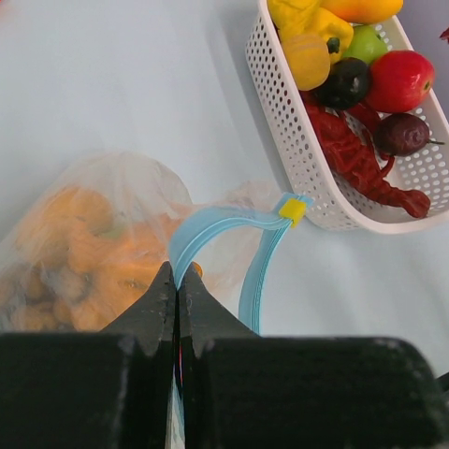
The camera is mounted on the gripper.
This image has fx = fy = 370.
Question: Please work out how wide the red fruit near [401, 74] is.
Answer: 0.073 meters

Question: Where along the depth axis is the red fruit near [401, 74], counting from the camera?
Answer: 0.447 meters

Question: Give me the depth of the white perforated plastic tray near [435, 170].
Answer: 0.486 meters

